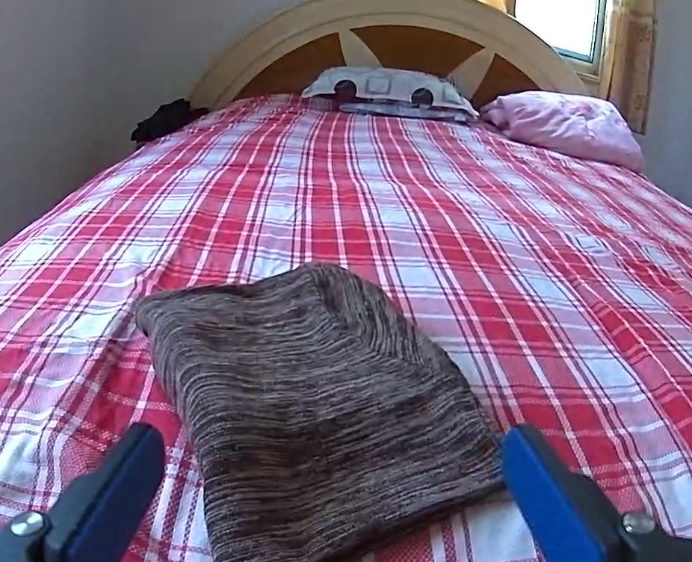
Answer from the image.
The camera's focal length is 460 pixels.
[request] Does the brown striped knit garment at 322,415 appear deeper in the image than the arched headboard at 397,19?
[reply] No.
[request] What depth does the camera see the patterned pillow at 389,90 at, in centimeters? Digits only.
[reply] 153.7
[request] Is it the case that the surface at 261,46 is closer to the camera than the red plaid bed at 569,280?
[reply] No.
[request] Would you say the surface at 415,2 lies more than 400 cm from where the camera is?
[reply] No.
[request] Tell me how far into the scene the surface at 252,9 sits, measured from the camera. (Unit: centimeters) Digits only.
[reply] 173.4
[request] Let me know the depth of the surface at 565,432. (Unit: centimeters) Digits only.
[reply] 31.3
